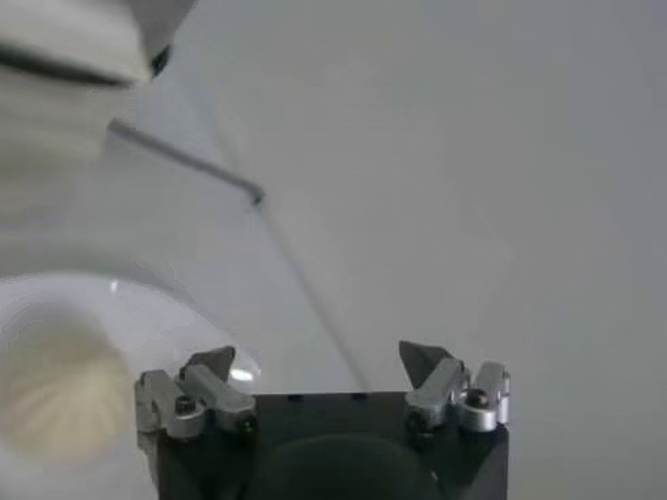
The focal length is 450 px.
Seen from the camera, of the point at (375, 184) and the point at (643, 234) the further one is the point at (375, 184).
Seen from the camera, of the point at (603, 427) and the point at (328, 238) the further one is the point at (328, 238).
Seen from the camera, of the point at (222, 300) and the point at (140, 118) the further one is the point at (140, 118).
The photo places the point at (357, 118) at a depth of 21 inches.
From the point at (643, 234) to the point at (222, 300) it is 16 inches.
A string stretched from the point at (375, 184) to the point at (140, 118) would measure 11 inches.
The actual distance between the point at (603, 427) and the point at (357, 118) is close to 16 inches.
